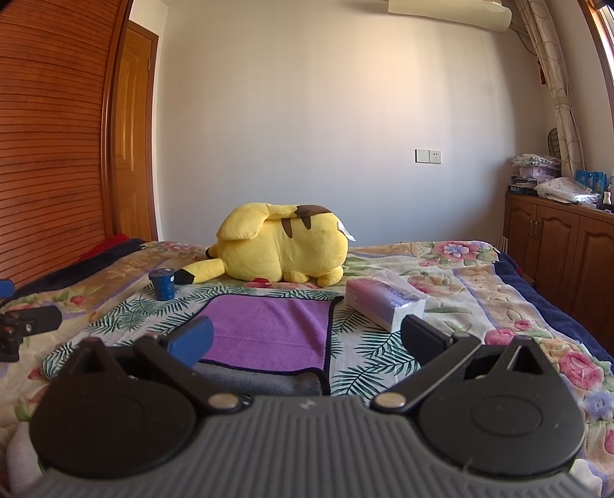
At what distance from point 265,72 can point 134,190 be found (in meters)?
1.18

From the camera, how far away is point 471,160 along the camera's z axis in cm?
153.1

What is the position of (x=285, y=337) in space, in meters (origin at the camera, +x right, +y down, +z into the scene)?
(-0.040, 0.147, 0.471)

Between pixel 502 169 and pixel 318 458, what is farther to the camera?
pixel 502 169

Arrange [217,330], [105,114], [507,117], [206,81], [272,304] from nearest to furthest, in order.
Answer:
[217,330], [272,304], [105,114], [507,117], [206,81]

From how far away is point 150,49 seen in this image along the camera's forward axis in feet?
4.92

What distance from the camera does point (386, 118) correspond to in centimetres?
156.1

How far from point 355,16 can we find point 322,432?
2099 mm

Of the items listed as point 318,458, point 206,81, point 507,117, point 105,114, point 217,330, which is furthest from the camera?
point 206,81

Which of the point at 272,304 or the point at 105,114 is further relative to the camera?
the point at 105,114

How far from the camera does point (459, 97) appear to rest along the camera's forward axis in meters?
1.44

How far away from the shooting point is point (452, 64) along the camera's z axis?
1379mm

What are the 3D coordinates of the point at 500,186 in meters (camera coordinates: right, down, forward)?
(1.267, -0.431, 1.528)

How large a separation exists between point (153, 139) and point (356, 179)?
1493 millimetres

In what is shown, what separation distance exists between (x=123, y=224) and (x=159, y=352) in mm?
1899

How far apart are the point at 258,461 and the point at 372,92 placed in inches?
72.74

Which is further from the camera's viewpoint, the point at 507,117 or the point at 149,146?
the point at 149,146

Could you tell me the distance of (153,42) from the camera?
1.50 metres

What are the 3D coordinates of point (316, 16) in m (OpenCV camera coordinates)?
(0.049, -1.574, 1.414)

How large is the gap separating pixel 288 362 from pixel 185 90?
2.02 meters

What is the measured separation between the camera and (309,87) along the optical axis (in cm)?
157.2

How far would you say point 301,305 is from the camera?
582mm

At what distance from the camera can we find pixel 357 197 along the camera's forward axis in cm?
171.3
